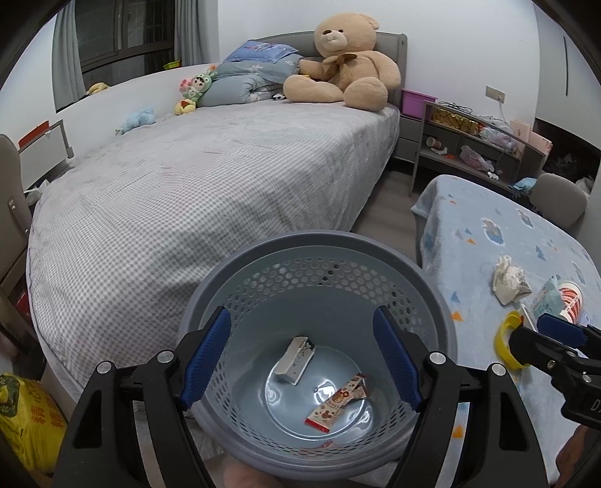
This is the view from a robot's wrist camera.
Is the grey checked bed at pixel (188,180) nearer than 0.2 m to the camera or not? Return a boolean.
False

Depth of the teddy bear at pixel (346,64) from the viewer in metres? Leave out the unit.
1.075

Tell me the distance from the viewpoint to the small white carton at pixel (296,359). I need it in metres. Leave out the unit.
0.383

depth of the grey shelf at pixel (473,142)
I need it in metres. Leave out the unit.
1.091

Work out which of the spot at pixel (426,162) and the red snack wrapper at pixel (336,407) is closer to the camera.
red snack wrapper at pixel (336,407)

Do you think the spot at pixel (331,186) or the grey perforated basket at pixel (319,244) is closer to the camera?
grey perforated basket at pixel (319,244)

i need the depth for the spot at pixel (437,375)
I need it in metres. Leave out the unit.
0.061

